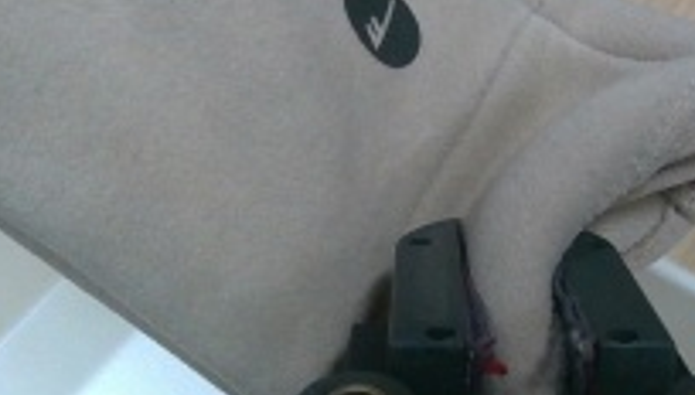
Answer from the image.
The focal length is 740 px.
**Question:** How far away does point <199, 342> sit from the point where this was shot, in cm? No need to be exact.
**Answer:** 11 centimeters.

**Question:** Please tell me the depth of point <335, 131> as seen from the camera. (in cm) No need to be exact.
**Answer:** 14 centimeters.

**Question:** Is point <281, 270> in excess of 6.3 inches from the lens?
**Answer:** No.

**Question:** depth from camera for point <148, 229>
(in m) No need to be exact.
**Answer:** 0.11 meters.

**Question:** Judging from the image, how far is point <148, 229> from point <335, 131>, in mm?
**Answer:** 43 millimeters.

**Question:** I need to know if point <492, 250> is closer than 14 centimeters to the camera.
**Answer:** Yes.

